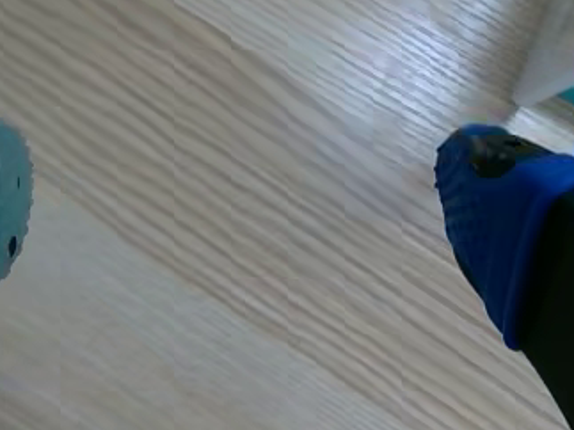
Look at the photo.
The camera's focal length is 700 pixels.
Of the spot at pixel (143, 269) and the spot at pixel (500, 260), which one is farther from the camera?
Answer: the spot at pixel (143, 269)
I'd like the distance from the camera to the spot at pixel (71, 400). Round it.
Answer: 25 cm
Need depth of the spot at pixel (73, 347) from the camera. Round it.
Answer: 25 cm
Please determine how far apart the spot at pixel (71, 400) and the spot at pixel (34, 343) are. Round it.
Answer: 2 cm
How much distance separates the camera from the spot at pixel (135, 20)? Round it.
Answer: 26 cm
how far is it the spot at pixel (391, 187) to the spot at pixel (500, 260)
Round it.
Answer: 15 cm
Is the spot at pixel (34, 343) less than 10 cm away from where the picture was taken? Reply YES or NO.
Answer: NO
